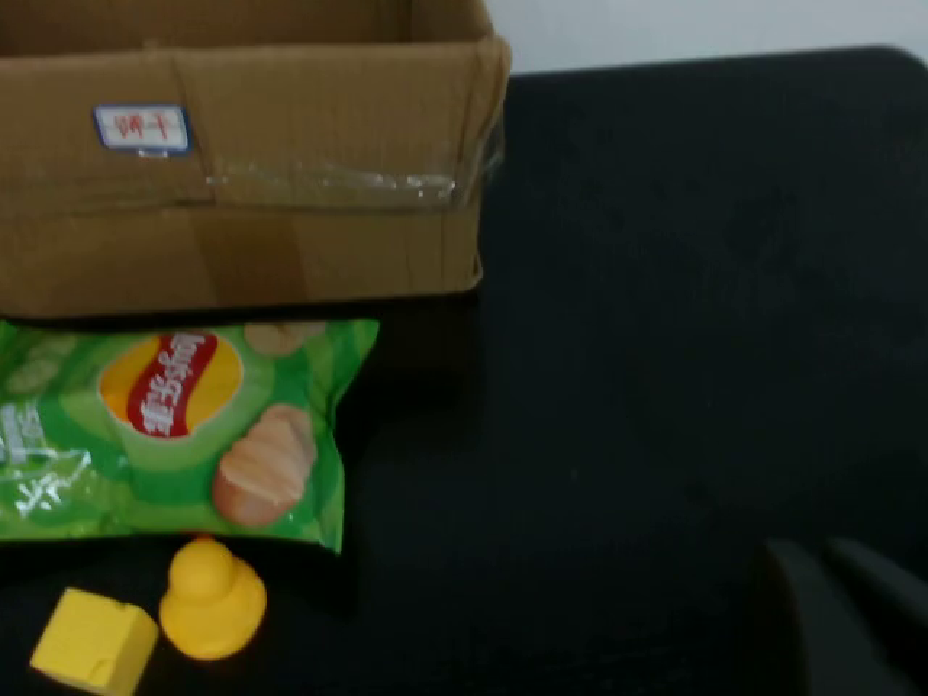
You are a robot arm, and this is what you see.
Using top-left origin pixel coordinates, which of the beige snack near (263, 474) or the yellow duck has the maximum vertical coordinate? the yellow duck
Drawing a vertical line through the yellow cube near (94, 645), how many of the beige snack and the yellow cube near (94, 645) lie strictly to its left in the picture: one or none? none
If this shot were displayed mirrored, like a selfie preview, is the beige snack on the right or left of the yellow cube near (94, 645)? left
Trimming the picture strip by strip from its top, does the yellow cube near (94, 645) survive longer than the beige snack? yes
